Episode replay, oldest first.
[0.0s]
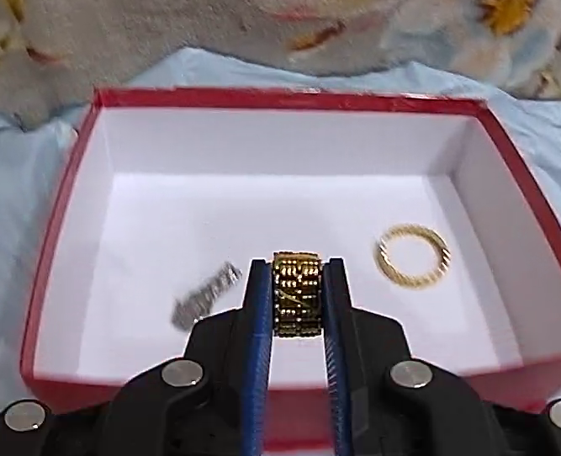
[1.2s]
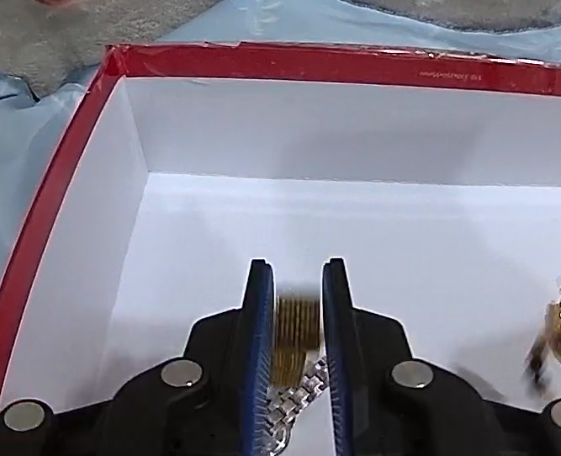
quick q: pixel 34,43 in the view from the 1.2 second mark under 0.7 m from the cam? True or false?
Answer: true
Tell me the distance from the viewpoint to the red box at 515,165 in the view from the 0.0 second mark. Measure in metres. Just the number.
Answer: 0.373
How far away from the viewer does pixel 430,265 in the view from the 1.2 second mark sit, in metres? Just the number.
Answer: 0.261
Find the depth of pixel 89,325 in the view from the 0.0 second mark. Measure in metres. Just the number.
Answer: 0.343
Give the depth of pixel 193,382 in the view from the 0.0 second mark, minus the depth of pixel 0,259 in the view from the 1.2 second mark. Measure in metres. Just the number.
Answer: -0.168
